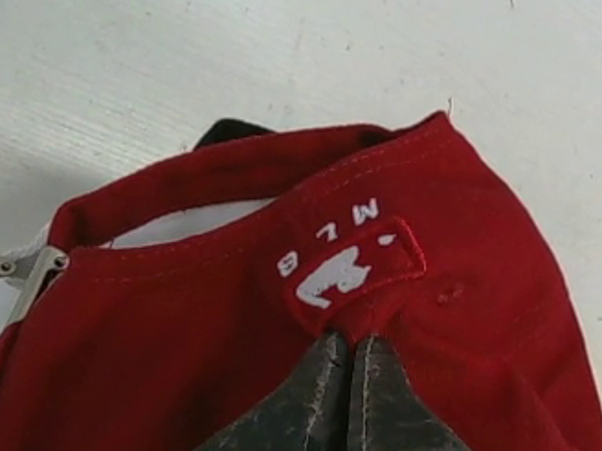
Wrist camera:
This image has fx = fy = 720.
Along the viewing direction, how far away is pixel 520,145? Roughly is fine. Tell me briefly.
20 in from the camera.
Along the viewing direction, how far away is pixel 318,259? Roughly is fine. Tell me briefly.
6 in from the camera.
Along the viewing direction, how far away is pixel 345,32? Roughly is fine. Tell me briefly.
17 in from the camera.
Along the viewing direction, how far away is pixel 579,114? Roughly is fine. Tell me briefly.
21 in from the camera.
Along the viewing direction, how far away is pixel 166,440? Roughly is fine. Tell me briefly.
6 in from the camera.
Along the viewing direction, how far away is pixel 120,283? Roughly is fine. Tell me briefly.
7 in from the camera.
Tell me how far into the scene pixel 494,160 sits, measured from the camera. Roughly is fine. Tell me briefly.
20 in, roughly.
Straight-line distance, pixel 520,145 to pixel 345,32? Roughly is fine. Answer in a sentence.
The distance is about 6 in.
